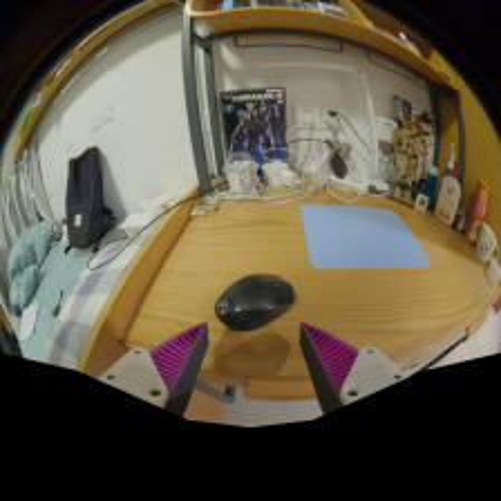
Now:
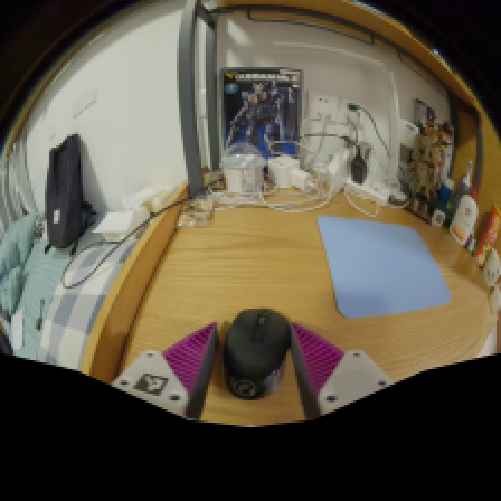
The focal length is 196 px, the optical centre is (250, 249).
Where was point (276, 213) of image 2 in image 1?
[268, 205]
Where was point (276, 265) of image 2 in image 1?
[263, 236]
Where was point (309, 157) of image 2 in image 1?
[300, 161]
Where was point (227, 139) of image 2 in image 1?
[228, 151]
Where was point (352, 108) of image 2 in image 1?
[332, 114]
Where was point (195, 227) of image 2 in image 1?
[204, 215]
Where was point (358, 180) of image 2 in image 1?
[340, 175]
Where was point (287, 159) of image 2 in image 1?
[278, 163]
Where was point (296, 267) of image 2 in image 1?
[278, 237]
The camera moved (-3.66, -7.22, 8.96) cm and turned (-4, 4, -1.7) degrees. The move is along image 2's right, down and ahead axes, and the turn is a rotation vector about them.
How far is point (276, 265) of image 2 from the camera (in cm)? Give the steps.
In image 1: (263, 236)
Lens distortion: small
Without the rotation = (263, 236) rotated by (4, -4, 1.7) degrees = (250, 222)
Shift in y = 222 - 265 = -43 px
Pixels from centre = 222 - 249 = -27 px
Depth = (focal length * move down - pixels from centre * move ahead) / shift = (196 * (-7.22) - (-27) * 8.96) / (-43) = (-1415.12 - (-241.92)) / (-43) = -1173.2 / (-43) = 27.3 cm
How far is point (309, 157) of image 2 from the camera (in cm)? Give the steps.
In image 1: (300, 161)
Lens distortion: too large to triangulate
Depth ≈ 51.4 cm
